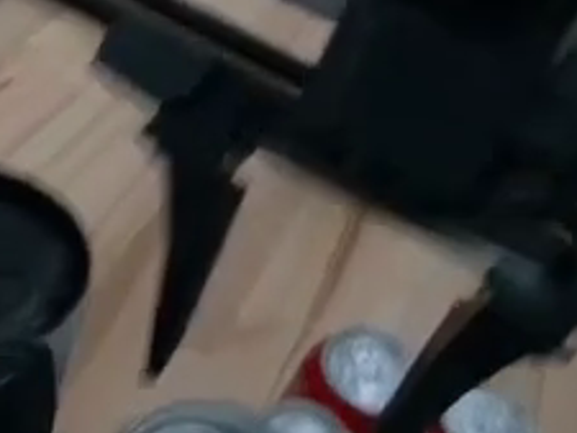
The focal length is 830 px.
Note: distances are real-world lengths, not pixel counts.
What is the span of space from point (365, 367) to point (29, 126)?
0.35 meters

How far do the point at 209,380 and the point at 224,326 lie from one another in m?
0.05

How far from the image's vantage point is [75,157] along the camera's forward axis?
0.64 meters

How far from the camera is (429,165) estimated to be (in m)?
0.19

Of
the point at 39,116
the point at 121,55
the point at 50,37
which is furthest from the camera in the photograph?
the point at 50,37

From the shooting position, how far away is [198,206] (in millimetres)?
242

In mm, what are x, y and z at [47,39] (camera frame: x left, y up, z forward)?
(212, 155, 727)

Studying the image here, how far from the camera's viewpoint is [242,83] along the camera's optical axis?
0.776 feet

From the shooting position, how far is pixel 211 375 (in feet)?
1.79

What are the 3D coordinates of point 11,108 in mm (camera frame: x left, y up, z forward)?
(220, 85, 654)

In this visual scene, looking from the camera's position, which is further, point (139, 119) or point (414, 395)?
point (139, 119)

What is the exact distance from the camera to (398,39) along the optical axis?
195 mm

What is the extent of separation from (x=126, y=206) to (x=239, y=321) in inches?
4.96

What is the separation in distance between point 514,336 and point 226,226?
3.47 inches

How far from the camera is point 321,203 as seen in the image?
69.9 centimetres

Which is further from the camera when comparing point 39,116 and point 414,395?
point 39,116

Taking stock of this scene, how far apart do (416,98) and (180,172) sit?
7.7 cm

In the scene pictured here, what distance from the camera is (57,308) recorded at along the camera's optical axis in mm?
183

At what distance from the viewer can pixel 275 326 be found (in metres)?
0.59

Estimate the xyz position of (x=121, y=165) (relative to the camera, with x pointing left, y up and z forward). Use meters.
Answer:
(0.132, 0.040, 0.652)

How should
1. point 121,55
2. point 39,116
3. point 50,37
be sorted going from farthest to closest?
point 50,37 → point 39,116 → point 121,55

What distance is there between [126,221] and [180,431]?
417 mm
